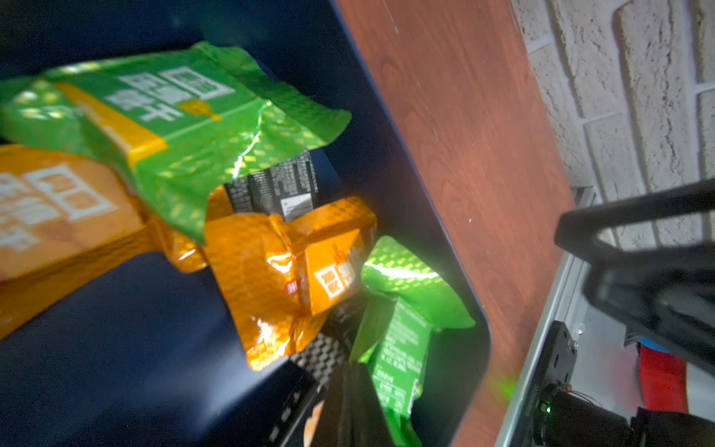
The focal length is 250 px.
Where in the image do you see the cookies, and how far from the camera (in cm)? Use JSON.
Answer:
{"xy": [271, 271], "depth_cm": 10.4}

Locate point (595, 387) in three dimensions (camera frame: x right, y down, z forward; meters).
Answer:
(0.376, 0.228, 0.385)

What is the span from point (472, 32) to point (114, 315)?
0.307 metres

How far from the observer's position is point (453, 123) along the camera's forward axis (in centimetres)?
20.8

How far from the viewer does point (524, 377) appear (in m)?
0.273

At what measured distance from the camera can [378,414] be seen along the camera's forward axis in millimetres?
65

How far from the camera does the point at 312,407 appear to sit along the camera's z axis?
0.115 metres

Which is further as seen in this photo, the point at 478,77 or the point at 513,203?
the point at 513,203

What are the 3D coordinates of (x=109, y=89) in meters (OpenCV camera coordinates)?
(-0.074, -0.040, 0.076)

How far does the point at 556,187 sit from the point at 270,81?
379 millimetres

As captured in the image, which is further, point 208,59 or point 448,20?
point 448,20

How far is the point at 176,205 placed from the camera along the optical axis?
7.0 centimetres

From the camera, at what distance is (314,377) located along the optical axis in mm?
119

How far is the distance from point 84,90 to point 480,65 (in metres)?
0.273

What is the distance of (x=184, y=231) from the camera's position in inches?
2.79

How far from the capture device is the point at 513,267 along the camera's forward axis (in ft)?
0.864

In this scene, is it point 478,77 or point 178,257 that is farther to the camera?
point 478,77

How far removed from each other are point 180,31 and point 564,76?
1.420ft
